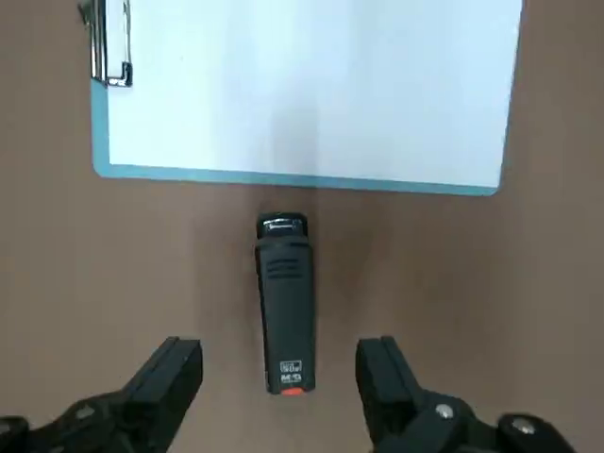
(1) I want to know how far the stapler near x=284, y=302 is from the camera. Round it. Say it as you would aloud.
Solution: twenty-one centimetres
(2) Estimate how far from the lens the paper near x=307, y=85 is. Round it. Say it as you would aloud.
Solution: twenty-seven centimetres
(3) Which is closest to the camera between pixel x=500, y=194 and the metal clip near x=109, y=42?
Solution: the metal clip near x=109, y=42
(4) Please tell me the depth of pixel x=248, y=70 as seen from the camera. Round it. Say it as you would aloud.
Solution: twenty-six centimetres
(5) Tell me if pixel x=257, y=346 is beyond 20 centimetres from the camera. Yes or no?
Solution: yes
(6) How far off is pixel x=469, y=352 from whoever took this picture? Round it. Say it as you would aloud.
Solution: thirty-one centimetres
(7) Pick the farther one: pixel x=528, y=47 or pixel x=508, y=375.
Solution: pixel x=508, y=375
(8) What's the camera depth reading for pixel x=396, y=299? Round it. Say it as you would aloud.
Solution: thirty centimetres
